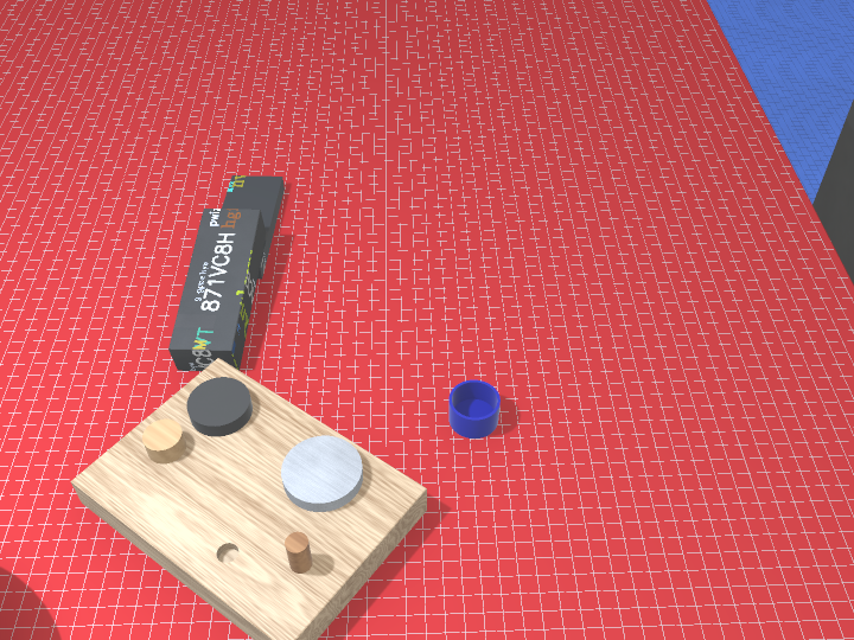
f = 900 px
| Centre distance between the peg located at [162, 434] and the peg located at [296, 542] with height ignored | 0.112 meters |
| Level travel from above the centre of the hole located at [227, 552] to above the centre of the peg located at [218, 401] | 0.096 meters |
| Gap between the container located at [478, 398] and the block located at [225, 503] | 0.054 meters |
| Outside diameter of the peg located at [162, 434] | 0.022 meters |
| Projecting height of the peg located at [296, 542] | 0.021 meters |
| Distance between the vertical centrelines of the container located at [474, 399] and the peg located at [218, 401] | 0.153 meters |
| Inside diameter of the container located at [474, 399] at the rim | 0.028 meters |
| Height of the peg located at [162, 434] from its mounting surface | 0.013 meters |
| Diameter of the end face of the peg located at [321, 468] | 0.045 meters |
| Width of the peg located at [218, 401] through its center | 0.037 meters |
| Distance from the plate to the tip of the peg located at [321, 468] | 0.009 meters |
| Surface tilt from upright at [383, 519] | 90 degrees |
